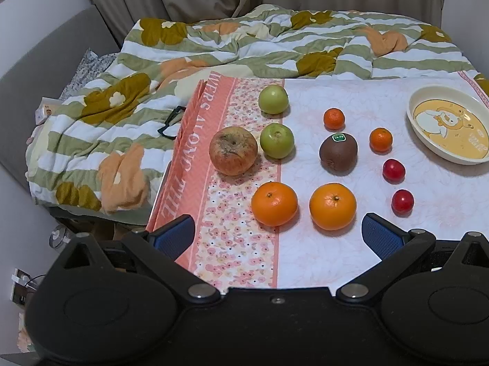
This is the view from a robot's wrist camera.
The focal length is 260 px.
In a selfie-style mirrored version of this photo, is the kiwi at (339, 149) on the left side? Format: JSON Answer: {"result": "yes"}
From the camera's angle, does the kiwi at (339, 149) head right if it's pushed away from the brownish apple at (233, 148)? Format: JSON Answer: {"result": "yes"}
If this photo were rotated 180 degrees, would the cream plate at (457, 127) end up left of centre? Format: JSON Answer: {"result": "yes"}
If the cream plate at (457, 127) were knocked straight sideways toward the closer of the photo's left and right edges, which edge would it head for, left or right? Format: JSON Answer: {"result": "right"}
